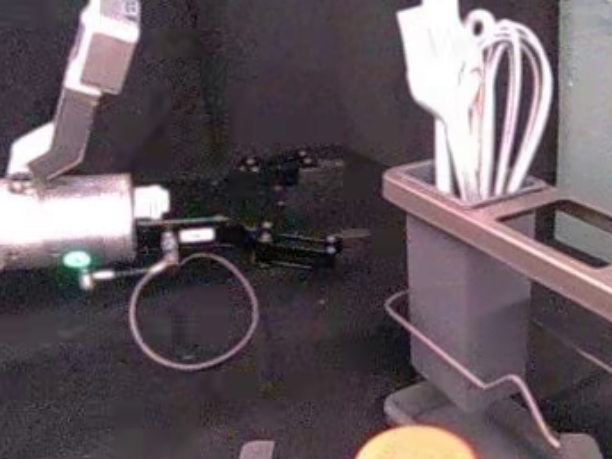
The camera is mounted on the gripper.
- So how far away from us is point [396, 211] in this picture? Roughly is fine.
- 76 cm
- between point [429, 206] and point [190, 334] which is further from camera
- point [190, 334]
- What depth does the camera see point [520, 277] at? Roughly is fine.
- 36 cm
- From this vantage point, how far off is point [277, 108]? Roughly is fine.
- 96 cm
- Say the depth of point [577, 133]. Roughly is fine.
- 97 cm
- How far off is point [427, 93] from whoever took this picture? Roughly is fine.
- 34 cm
